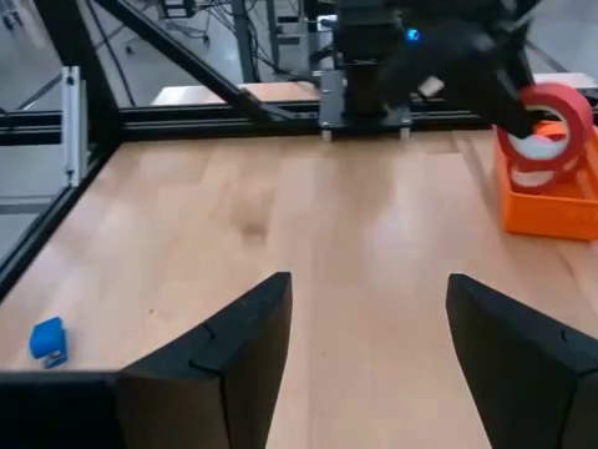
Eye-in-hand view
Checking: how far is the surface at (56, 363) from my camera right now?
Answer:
about 328 millimetres
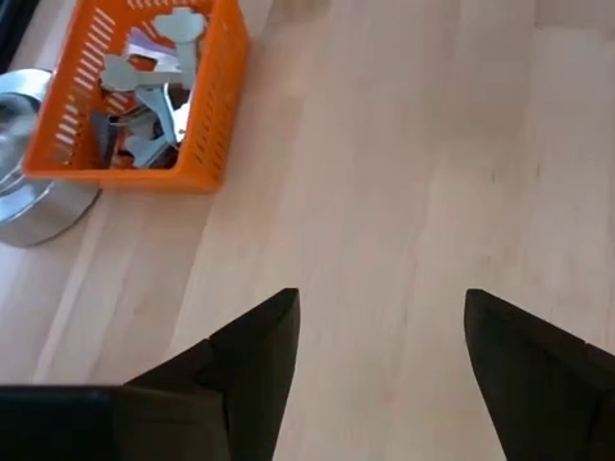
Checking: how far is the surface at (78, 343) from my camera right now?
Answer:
about 287 millimetres
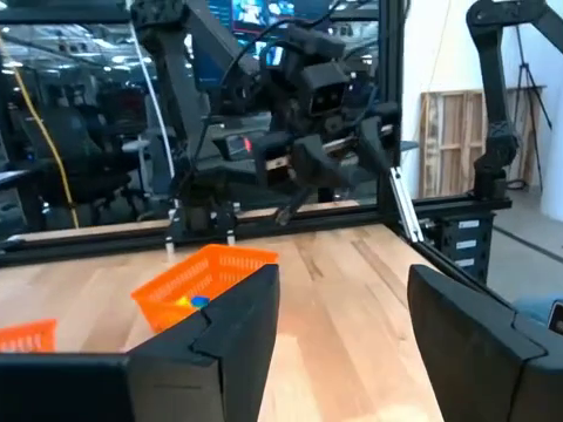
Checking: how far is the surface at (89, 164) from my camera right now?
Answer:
about 2802 millimetres
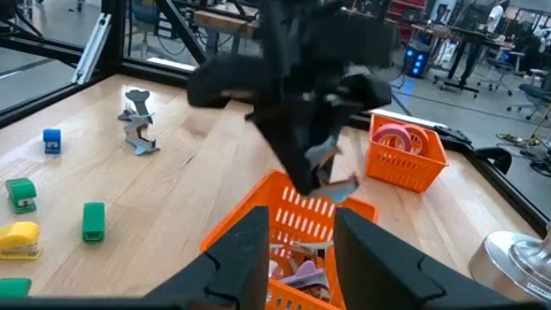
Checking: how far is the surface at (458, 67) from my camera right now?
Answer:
about 4150 millimetres
